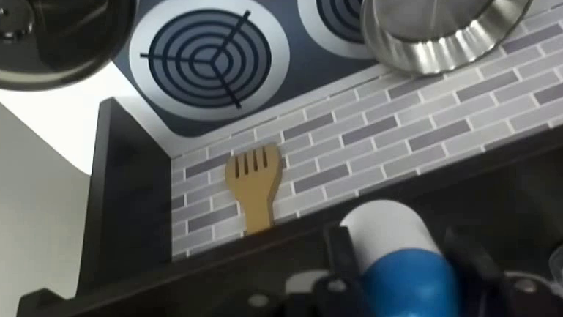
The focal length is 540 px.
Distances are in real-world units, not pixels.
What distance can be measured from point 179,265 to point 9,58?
0.157m

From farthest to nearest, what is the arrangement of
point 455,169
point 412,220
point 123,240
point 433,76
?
point 433,76 → point 123,240 → point 455,169 → point 412,220

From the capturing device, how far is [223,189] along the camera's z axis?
43.3 cm

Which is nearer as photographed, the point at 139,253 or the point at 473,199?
the point at 473,199

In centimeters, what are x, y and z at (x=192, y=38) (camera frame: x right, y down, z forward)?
(-6.4, -8.6, 39.8)

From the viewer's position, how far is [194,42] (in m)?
0.402

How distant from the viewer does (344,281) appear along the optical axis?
127mm

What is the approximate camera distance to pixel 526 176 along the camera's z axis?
0.693ft

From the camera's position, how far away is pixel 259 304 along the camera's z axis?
11.5 centimetres

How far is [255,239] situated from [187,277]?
3.6 cm

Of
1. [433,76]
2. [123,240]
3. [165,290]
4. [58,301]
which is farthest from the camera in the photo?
[433,76]

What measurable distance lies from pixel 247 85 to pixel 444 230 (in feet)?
0.782

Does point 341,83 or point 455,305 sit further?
point 341,83

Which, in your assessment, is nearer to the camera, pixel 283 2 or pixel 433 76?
pixel 283 2

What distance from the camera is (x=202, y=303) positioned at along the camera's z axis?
256 mm

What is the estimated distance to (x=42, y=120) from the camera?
0.440 metres

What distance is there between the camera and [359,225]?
0.558 feet

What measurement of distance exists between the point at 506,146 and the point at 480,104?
18.2 cm

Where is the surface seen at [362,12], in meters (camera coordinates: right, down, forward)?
(0.055, -0.098, 0.370)

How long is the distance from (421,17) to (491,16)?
5.1cm

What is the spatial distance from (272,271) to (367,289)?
0.336 feet

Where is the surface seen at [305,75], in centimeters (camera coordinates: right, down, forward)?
(2.0, -6.6, 43.1)

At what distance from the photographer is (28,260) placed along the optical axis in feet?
2.406
